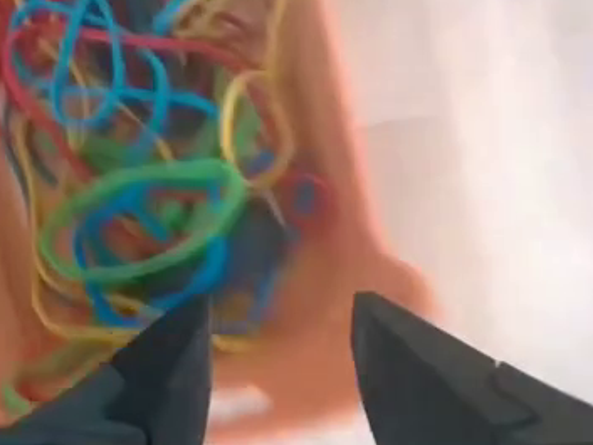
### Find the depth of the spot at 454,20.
22.7 cm

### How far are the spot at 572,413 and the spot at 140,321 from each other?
15.2 cm

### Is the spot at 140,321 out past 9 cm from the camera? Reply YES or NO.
YES

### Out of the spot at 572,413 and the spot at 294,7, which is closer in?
the spot at 572,413

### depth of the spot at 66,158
19.0 cm

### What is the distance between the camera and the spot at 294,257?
20.2 cm

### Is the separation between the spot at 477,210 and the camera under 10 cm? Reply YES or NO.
NO

